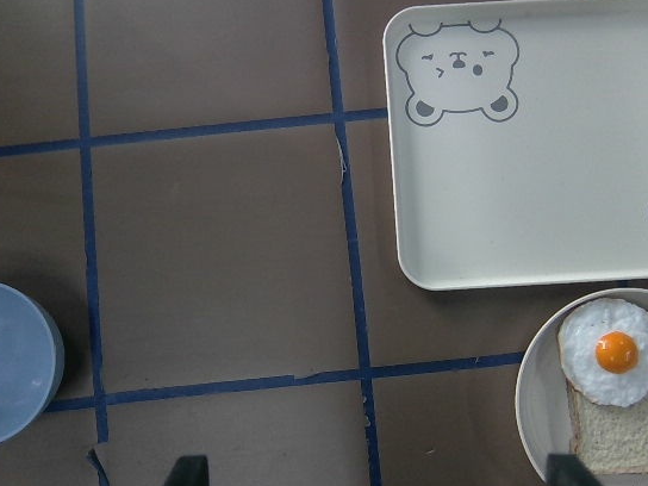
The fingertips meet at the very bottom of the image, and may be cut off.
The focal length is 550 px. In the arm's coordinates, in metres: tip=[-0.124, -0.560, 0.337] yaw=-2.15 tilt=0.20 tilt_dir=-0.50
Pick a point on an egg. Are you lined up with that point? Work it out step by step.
Egg: at (614, 347)
Spot straight below the gripper: (350, 369)
Offset right in the picture ≈ 0.220 m
Offset up in the picture ≈ 0.020 m
Picture right, in the arm's axes = (cos(yaw), sin(yaw)) = (cos(-2.15), sin(-2.15)) = (-0.547, -0.837)
Picture up, in the arm's axes = (-sin(yaw), cos(yaw)) = (0.837, -0.547)
Move = offset right × picture right + offset up × picture up = 0.220 × (-0.547, -0.837) + 0.020 × (0.837, -0.547) = (-0.104, -0.195) m
Goal = tip + move = (-0.124, -0.560) + (-0.104, -0.195) = (-0.228, -0.755) m
Distance to move = √((-0.104)² + (-0.195)²) = 0.221 m
Lined up (within 0.02 m)? 0.221 ≥ 0.02, so no
